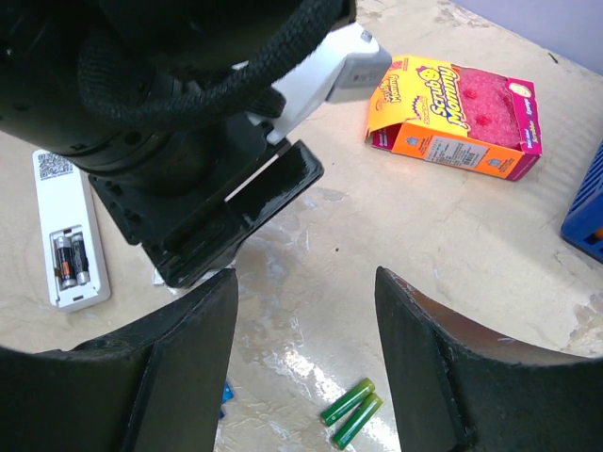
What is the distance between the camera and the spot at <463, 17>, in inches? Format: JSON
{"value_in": 19.6}

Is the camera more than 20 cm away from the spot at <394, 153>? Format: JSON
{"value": true}

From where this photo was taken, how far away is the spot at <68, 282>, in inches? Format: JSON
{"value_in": 10.6}

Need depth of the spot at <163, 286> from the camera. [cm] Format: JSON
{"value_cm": 29.3}

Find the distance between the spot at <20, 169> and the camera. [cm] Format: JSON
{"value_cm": 33.1}

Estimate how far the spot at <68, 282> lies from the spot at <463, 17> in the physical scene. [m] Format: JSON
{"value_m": 0.555}

